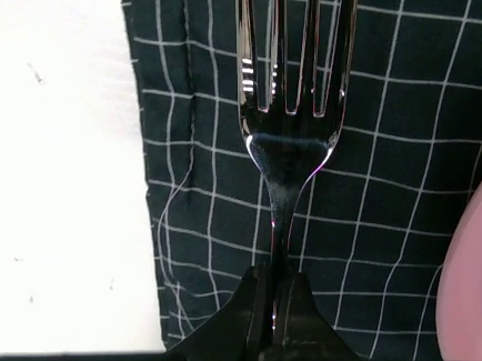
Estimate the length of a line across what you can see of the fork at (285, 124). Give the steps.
Real size ≈ 2.6 cm
Edge pixels: (240, 124), (341, 124)
Size in pixels = 341 - 240 = 101 px
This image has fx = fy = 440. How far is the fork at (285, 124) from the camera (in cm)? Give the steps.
Distance = focal length · real size / size in pixels = 440 · 2.6 / 101 = 11.3 cm
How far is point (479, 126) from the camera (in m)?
0.128
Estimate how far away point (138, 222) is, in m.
0.181
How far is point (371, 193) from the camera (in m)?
0.144
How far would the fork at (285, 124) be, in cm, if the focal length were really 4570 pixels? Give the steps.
Distance = focal length · real size / size in pixels = 4570 · 2.6 / 101 = 117.6 cm
